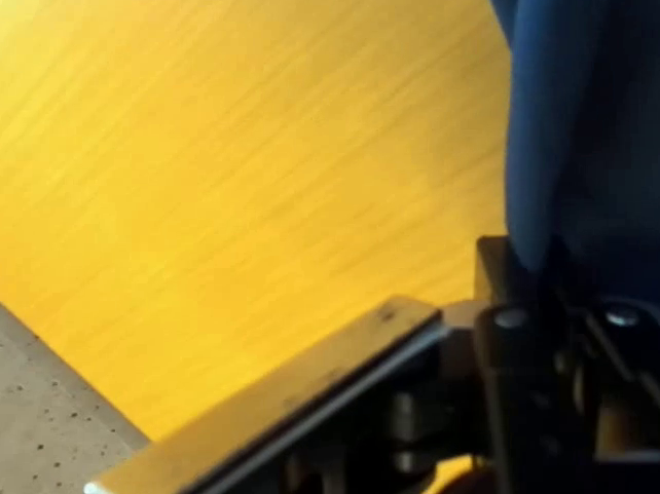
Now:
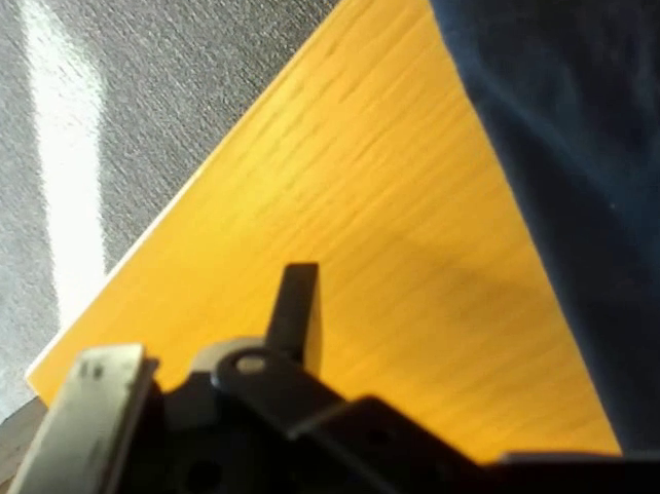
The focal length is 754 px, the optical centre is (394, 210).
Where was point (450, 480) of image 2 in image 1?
on the gripper
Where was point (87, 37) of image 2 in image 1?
out of view
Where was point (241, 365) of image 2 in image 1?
on the gripper
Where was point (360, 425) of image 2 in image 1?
on the gripper
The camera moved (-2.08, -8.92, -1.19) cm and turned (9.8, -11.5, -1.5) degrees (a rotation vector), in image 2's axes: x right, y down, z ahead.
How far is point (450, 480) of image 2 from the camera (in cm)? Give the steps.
In image 1: it moves with the camera, so can't triangulate
Depth by eye ~ 8.5 cm
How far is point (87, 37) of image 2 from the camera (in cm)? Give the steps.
In image 1: out of view, so can't triangulate
Depth by eye ~ 124.2 cm
